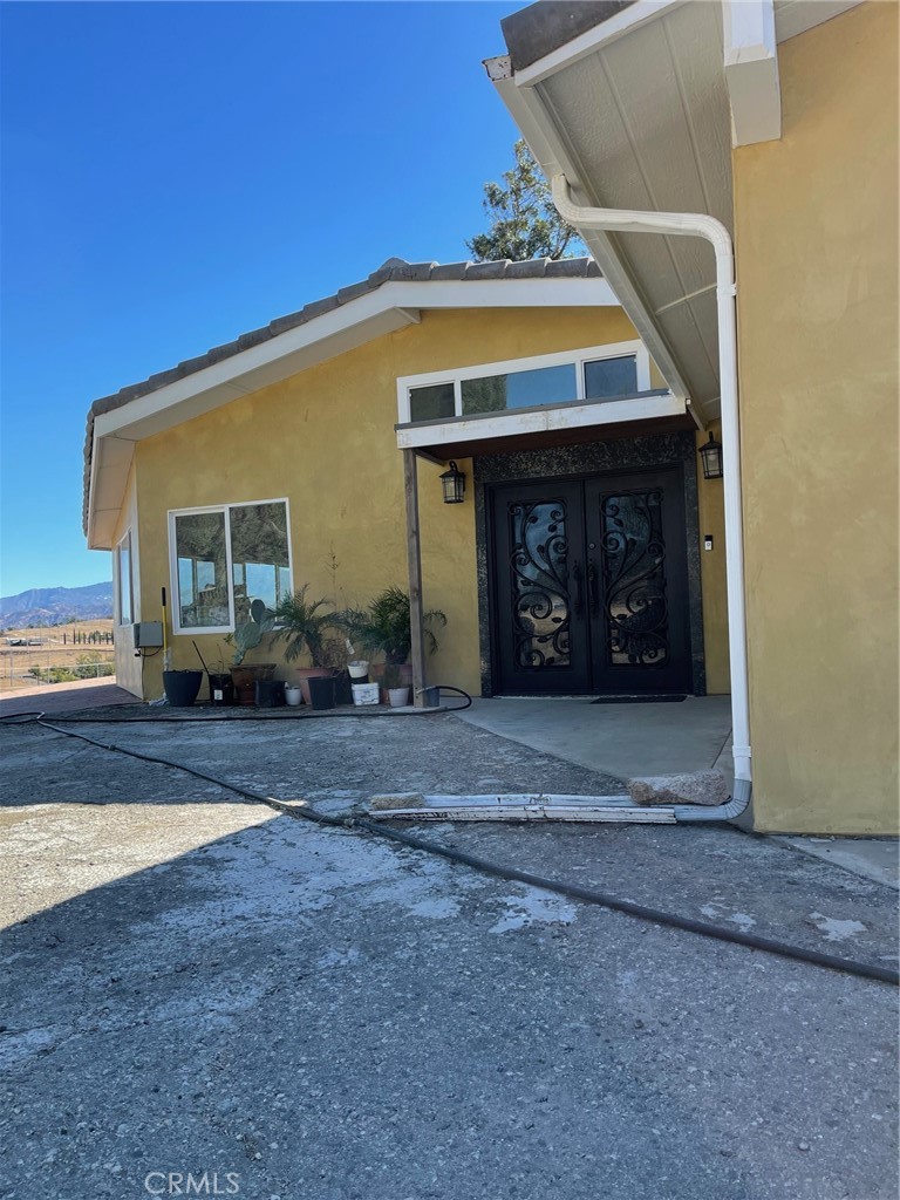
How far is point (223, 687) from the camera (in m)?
8.070
